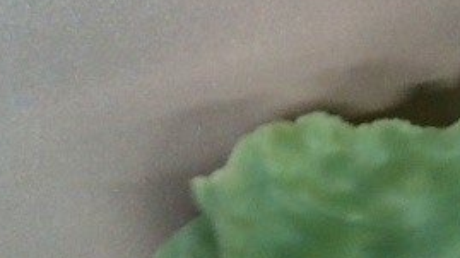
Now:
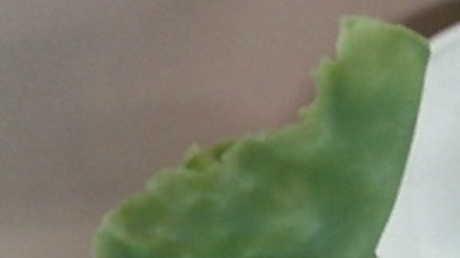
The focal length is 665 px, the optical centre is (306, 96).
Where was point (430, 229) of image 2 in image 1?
out of view
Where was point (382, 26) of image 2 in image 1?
moved
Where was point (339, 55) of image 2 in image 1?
moved
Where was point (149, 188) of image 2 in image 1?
moved
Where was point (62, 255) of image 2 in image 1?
out of view
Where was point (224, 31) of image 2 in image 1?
out of view
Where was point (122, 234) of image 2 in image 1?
moved
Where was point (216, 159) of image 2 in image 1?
moved
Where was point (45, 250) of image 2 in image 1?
out of view
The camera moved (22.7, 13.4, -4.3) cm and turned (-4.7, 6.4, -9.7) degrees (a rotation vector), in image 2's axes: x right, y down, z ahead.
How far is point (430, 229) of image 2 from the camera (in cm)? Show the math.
Match in image 1: out of view, so can't triangulate
Depth by eye: about 27.6 cm
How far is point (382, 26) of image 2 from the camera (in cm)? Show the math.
Match in image 1: it moved, so can't triangulate
Depth by eye: about 12.9 cm
